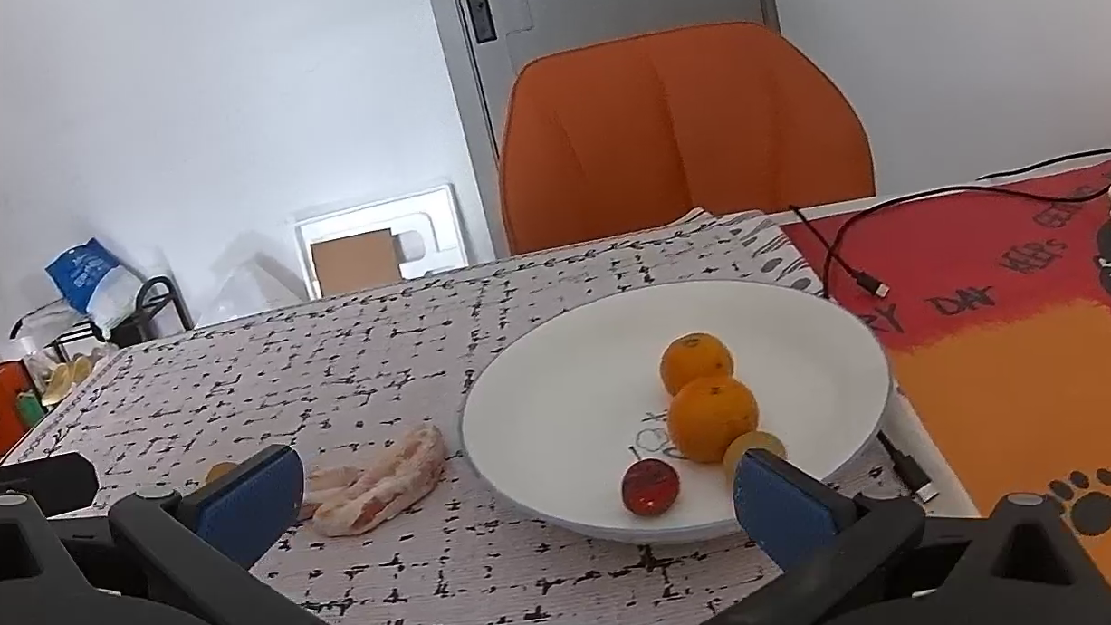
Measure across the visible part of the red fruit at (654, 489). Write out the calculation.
True span ≈ 2.5 cm
Endpoints: (621, 489), (680, 489)
Span in the image = 680 - 621 = 59 px
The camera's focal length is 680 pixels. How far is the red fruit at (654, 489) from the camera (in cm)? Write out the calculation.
Distance from the camera = focal length · true span / span in the image = 680 · 2.5 / 59 = 28.8 cm
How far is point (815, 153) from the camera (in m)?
0.774
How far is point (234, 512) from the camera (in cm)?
10.0
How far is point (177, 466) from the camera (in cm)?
39.6
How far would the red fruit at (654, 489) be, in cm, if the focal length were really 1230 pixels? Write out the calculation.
Distance from the camera = focal length · true span / span in the image = 1230 · 2.5 / 59 = 52.1 cm
